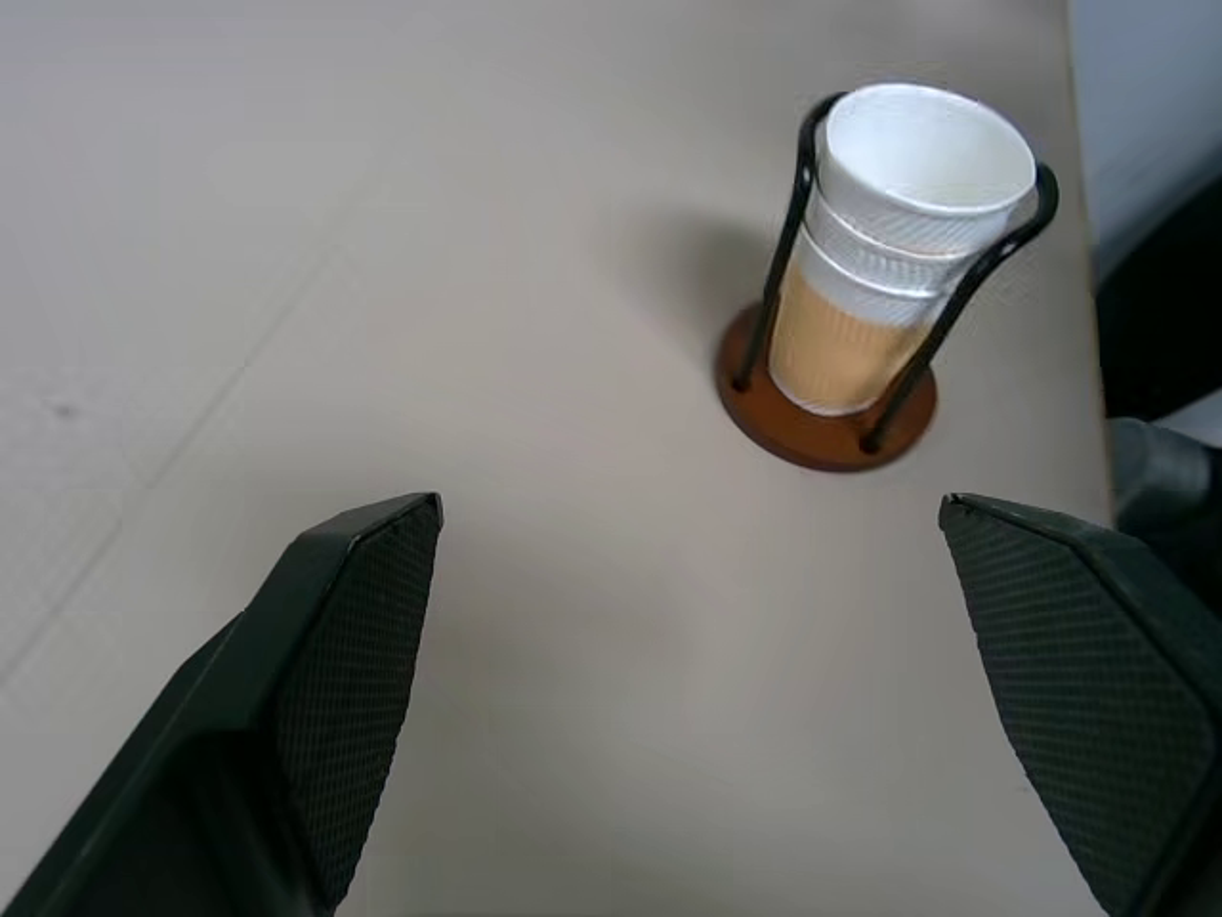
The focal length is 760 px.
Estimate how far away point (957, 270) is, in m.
0.26
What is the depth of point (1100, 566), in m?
0.07
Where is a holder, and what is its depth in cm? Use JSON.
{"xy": [863, 440], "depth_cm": 33.8}
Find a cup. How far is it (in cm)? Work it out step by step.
Position in the image: (846, 333)
Edges: (779, 305), (902, 365)
Span in pixels = √((902 - 779)² + (365 - 305)²) = 137 px
Actual span ≈ 5.6 cm
Depth = focal length · actual span / span in pixels = 760 · 5.6 / 137 = 31.1 cm
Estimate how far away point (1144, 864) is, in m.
0.07
